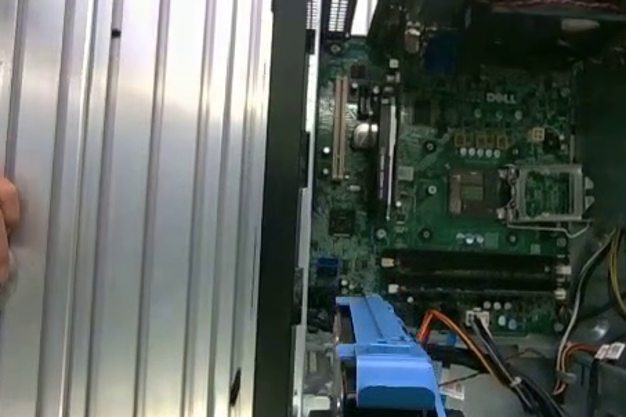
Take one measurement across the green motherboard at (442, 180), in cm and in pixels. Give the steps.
Physical size ~ 19.7 cm
Endpoints: (436, 305), (448, 75)
Size in pixels = sqrt((448 - 436)**2 + (305 - 75)**2) = 230 px
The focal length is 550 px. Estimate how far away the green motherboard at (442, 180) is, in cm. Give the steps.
Depth = focal length * physical size / size in pixels = 550 * 19.7 / 230 = 47.1 cm
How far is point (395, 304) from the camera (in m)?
0.447
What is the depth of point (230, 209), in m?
0.471
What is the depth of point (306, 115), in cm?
30.8
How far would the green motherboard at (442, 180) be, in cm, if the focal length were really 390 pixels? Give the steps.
Depth = focal length * physical size / size in pixels = 390 * 19.7 / 230 = 33.4 cm
